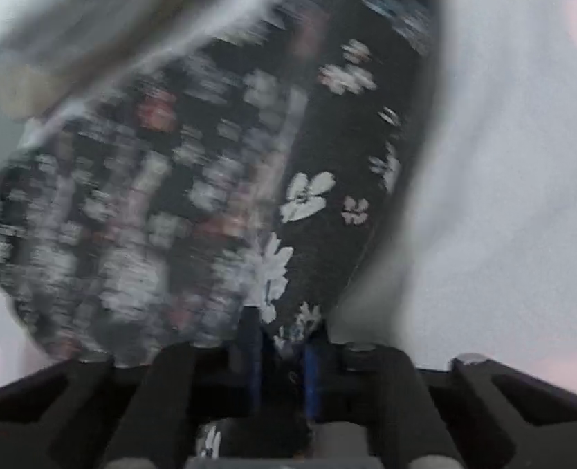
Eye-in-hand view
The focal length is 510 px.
Find the distance between pixel <232, 384> and the camera.
a: 9.2 cm
b: 19.3 cm
c: 4.4 cm
a
Can you tell how far pixel <356, 6> is from the camera?
a: 10.5 cm
b: 15.6 cm
b
Work out how far pixel <362, 151> is from pixel <422, 443>.
a: 9.4 cm
b: 4.4 cm
a
whether pixel <362, 151> is farther from the viewer than pixel <55, 441>
a: Yes
b: No
a
is the camera less than 20 cm away from pixel <66, 39>
a: No
b: Yes
a
